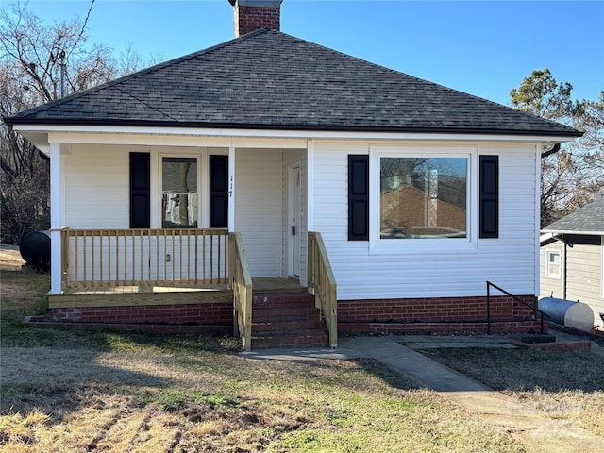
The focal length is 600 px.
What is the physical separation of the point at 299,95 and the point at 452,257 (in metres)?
3.98

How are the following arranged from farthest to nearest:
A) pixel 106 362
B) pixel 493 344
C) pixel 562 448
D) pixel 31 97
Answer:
pixel 31 97 > pixel 493 344 > pixel 106 362 > pixel 562 448

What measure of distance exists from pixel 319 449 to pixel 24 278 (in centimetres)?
1236

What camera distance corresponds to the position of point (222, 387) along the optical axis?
6352mm

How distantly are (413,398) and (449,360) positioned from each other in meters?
2.18

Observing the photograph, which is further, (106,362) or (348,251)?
(348,251)

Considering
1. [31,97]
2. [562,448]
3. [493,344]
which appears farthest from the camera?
[31,97]

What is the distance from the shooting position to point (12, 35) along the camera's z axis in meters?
26.7

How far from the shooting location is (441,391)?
673cm

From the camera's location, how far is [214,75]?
11344 millimetres

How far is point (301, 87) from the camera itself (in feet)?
36.9

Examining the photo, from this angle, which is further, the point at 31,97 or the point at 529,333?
the point at 31,97

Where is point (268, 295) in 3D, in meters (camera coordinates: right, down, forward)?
(-0.55, 1.14, 9.87)

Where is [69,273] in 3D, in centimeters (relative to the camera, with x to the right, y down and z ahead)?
(-386, 78, 998)

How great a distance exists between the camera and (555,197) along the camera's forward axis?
35.0 meters

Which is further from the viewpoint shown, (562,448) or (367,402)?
(367,402)

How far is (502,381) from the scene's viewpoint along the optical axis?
7.20m

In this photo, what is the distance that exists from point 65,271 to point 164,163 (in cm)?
290

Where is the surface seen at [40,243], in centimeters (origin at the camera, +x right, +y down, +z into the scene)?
(-714, 45, 1639)

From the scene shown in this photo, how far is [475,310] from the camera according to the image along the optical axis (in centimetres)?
1082

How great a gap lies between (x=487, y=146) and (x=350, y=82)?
9.59 ft

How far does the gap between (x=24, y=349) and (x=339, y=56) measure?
869 centimetres

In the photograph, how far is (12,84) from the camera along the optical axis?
26219 mm
